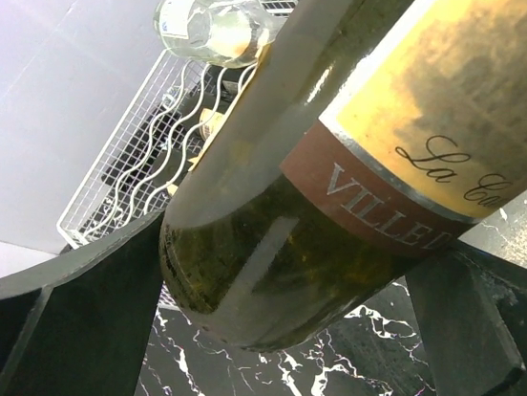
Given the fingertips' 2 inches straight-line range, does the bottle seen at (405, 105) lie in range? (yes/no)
no
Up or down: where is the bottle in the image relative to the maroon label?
up
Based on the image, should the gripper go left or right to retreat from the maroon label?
left
